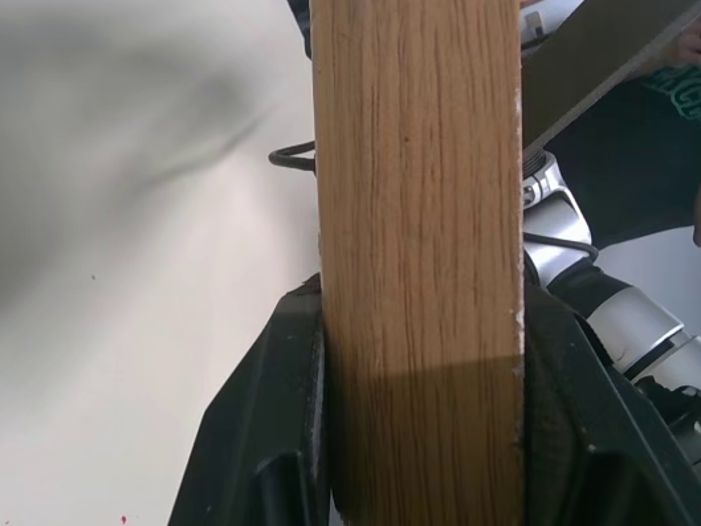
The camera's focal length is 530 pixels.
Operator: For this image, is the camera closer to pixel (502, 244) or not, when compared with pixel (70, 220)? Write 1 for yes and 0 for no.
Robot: 1
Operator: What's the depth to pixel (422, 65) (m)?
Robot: Somewhere near 0.070 metres.
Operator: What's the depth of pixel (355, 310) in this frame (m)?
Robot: Close to 0.071 metres.
